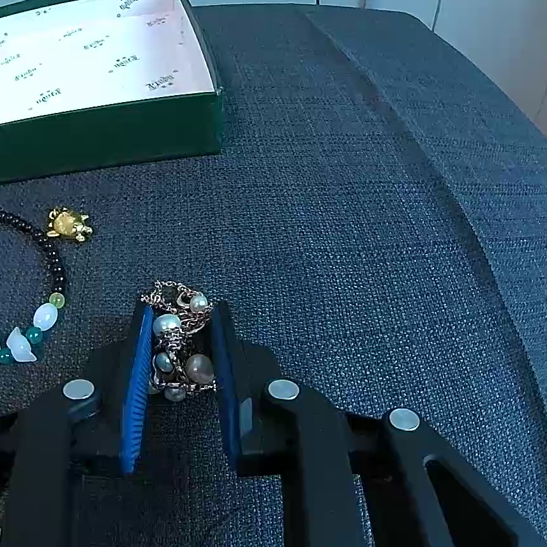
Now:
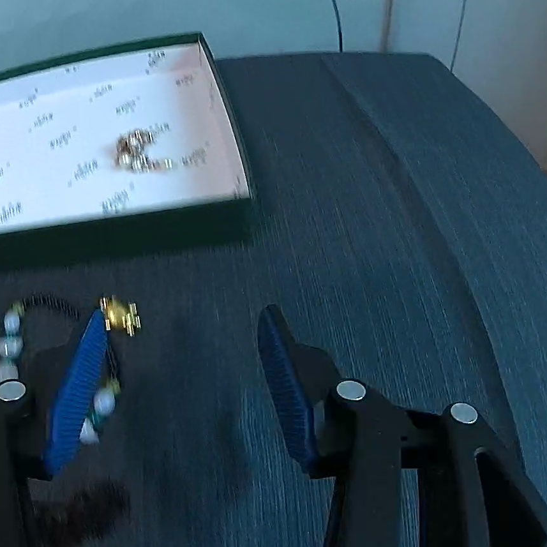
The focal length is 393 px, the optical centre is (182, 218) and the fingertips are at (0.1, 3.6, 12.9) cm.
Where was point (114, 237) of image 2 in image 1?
[69, 139]
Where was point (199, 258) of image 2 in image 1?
[161, 167]
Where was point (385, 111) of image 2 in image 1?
[363, 52]
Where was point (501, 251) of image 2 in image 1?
[491, 181]
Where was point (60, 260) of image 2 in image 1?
[12, 172]
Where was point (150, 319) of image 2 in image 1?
[103, 227]
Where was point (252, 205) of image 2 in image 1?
[218, 105]
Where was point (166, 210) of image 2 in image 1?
[125, 104]
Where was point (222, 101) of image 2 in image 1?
[191, 28]
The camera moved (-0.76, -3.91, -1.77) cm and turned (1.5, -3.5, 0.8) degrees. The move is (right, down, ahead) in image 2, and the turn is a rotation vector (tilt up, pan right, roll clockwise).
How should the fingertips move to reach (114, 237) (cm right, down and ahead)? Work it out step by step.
In image 1: (69, 139)
Lens distortion: small
Corrected for the turn = (69, 139) rotated by (-1.5, 3.5, -0.8) degrees = (94, 152)
Disparity in y = 152 − 237 = -85 px
Pixels from centre = 152 − 218 = -66 px
Depth = (focal length × move down − pixels from centre × move ahead) ÷ disparity = (393 × (-3.91) − (-66) × (-1.77)) ÷ (-85) = (-1536.63 − 116.82) ÷ (-85) = -1653.45 ÷ (-85) = 19.5 cm
Right of the camera = (x − centre x) × depth ÷ focal length = (114 − 182) × 19.5 ÷ 393 = -3.4 cm
Down from the camera = (y − centre y) × depth ÷ focal length = (237 − 218) × 19.5 ÷ 393 = 0.9 cm
From the fingertips = (right, down, depth) − fingertips = (-3.4, 0.9, 19.5) − (0.1, 3.6, 12.9) = (-3.5, -2.7, 6.6) cm
Would closing now pinch that exact spot? no
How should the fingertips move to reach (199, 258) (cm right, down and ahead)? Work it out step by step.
In image 1: (161, 167)
Lens distortion: small
Corrected for the turn = (161, 167) rotated by (-1.5, 3.5, -0.8) degrees = (184, 178)
Disparity in y = 178 − 258 = -80 px
Pixels from centre = 178 − 218 = -40 px
Depth = (focal length × move down − pixels from centre × move ahead) ÷ disparity = (393 × (-3.91) − (-40) × (-1.77)) ÷ (-80) = (-1536.63 − 70.8) ÷ (-80) = -1607.43 ÷ (-80) = 20.1 cm
Right of the camera = (x − centre x) × depth ÷ focal length = (199 − 182) × 20.1 ÷ 393 = 0.9 cm
Down from the camera = (y − centre y) × depth ÷ focal length = (258 − 218) × 20.1 ÷ 393 = 2.0 cm
From the fingertips = (right, down, depth) − fingertips = (0.9, 2.0, 20.1) − (0.1, 3.6, 12.9) = (0.8, -1.6, 7.2) cm
Would closing now pinch that exact spot? no
